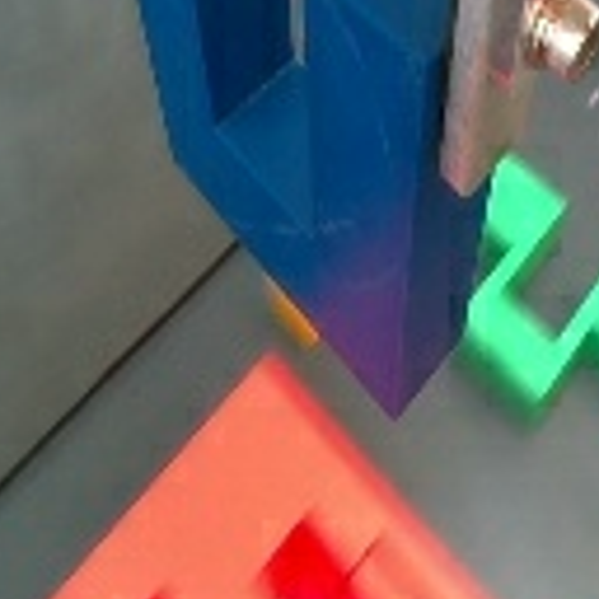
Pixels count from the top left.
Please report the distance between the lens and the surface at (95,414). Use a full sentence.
The surface at (95,414) is at a depth of 45.9 centimeters.
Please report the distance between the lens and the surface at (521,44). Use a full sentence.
The surface at (521,44) is at a depth of 11.5 centimeters.
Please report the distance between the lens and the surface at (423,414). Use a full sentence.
The surface at (423,414) is at a depth of 44.3 centimeters.
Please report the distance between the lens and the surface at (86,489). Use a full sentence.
The surface at (86,489) is at a depth of 43.9 centimeters.
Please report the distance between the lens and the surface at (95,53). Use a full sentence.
The surface at (95,53) is at a depth of 44.8 centimeters.
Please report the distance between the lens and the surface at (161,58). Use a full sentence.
The surface at (161,58) is at a depth of 21.6 centimeters.
